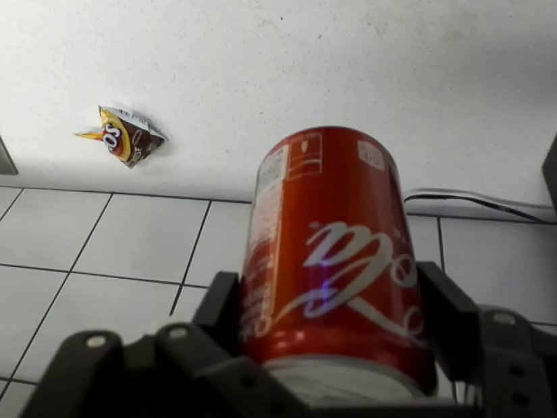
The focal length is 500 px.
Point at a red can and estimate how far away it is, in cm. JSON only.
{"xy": [330, 321], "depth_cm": 12.4}
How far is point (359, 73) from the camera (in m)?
0.69
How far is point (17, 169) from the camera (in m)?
1.00
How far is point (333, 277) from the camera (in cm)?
13.4
